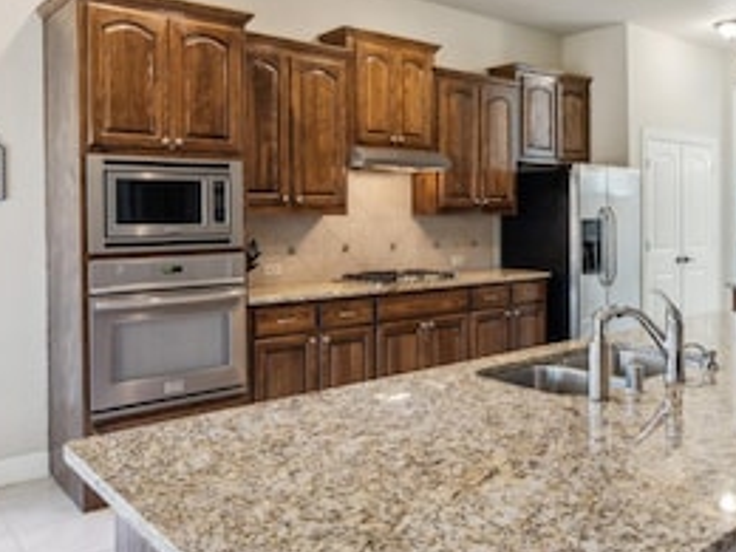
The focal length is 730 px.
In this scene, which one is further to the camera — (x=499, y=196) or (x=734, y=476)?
(x=499, y=196)

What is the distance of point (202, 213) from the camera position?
366 cm

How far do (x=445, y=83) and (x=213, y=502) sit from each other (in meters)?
4.15

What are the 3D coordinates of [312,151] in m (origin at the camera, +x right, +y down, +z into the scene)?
(-0.29, -0.74, 4.29)

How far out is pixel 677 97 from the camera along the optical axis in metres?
5.99

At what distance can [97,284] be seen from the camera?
11.2 ft

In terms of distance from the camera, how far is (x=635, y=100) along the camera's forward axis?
5.58 meters

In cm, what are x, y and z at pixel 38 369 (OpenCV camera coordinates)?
(-157, 44, 388)

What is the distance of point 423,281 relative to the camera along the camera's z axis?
15.0 ft

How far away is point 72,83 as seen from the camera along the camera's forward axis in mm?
3416

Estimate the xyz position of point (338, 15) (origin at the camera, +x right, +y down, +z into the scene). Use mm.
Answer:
(-164, -1705, 4719)

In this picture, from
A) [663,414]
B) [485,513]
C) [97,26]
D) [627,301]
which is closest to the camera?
[485,513]

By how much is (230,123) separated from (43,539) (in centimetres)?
198

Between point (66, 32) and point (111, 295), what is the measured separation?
4.01 feet

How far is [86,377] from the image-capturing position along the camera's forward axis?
11.4 feet

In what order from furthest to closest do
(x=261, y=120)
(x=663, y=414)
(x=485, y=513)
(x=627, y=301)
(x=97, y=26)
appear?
(x=627, y=301) → (x=261, y=120) → (x=97, y=26) → (x=663, y=414) → (x=485, y=513)

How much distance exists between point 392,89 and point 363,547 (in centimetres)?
392

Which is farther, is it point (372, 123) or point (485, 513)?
point (372, 123)

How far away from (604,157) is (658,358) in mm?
3926

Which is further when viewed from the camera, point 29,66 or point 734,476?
point 29,66

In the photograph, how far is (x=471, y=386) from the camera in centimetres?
184

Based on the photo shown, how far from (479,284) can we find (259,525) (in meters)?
3.75

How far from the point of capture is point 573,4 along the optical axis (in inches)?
200
